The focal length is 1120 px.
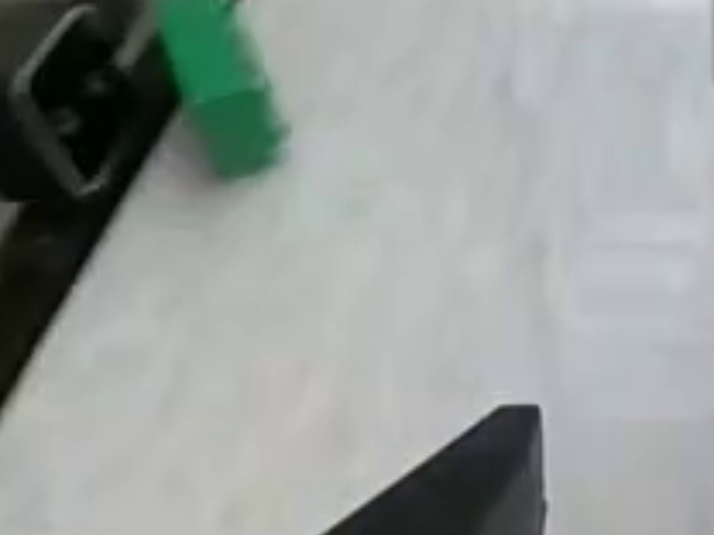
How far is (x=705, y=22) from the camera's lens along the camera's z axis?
37.8cm

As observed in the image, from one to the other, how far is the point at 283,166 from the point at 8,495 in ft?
0.416

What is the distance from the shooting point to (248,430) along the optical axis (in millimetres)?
308

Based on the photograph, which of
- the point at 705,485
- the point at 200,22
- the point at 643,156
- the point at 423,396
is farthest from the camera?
the point at 200,22

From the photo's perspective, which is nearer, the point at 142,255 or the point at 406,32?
the point at 142,255

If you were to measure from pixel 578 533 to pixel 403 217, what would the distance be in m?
0.121

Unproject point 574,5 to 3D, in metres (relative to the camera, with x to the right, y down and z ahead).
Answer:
(0.079, -0.095, 0.400)

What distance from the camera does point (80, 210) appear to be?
36.4cm

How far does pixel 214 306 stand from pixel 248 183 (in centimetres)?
5.0

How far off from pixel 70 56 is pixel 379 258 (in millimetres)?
107

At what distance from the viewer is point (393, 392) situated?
30.4 centimetres

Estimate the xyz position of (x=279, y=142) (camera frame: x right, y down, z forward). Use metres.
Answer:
(-0.023, -0.040, 0.374)

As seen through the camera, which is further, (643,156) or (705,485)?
(643,156)

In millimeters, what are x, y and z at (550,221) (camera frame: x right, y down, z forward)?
(58, -14, 332)

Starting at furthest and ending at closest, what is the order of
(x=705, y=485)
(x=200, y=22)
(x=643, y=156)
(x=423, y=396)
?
(x=200, y=22) > (x=643, y=156) > (x=423, y=396) > (x=705, y=485)

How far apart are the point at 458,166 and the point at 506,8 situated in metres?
0.083

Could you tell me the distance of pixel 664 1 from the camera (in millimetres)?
391

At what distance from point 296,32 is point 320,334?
0.142 metres

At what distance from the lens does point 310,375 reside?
0.315 meters

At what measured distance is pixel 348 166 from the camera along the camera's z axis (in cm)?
36.7

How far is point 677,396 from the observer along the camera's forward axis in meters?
0.281

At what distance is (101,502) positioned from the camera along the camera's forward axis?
304 millimetres
